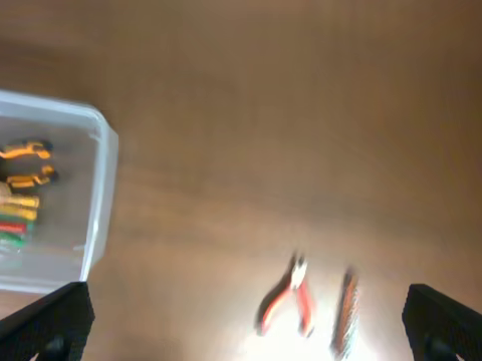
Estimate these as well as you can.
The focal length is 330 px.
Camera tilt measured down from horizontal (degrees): 84
